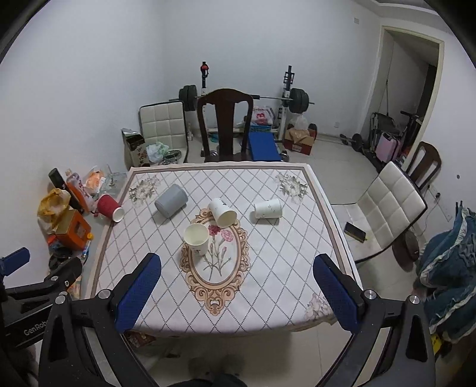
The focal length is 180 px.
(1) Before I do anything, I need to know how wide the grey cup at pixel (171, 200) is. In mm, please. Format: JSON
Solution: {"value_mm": 120}
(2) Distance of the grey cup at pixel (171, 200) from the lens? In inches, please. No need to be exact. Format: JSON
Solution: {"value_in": 24}
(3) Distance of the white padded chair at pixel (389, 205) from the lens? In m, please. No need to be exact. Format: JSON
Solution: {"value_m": 0.83}
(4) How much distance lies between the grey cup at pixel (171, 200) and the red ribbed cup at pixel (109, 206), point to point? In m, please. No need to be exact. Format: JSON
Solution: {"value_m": 0.27}
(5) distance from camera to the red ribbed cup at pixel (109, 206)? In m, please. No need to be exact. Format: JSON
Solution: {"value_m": 0.59}
